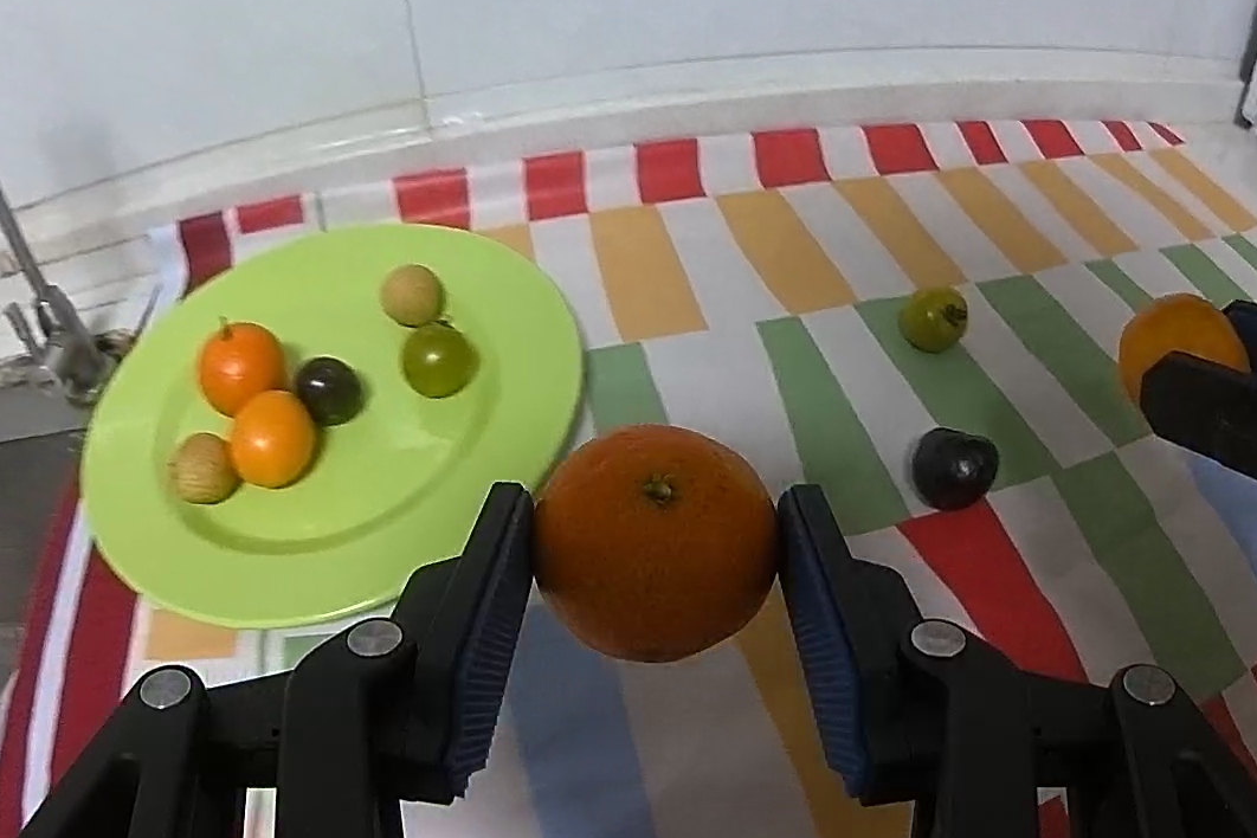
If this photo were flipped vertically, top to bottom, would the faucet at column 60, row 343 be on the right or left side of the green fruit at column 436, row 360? Left.
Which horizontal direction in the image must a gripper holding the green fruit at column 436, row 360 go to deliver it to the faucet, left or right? Left.
